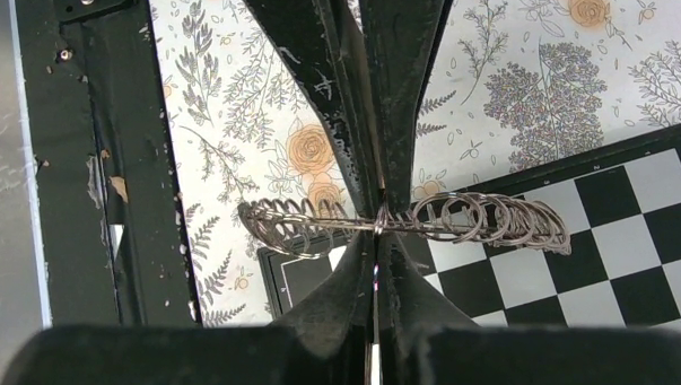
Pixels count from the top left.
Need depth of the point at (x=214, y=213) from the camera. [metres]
Around 0.397 metres.
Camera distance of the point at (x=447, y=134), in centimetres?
Around 36.6 centimetres.
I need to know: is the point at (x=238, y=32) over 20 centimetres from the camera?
Yes.
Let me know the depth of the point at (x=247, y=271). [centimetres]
Around 38.5 centimetres.
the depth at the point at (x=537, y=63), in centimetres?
Around 35.8 centimetres.
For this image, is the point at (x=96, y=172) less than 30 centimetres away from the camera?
No.
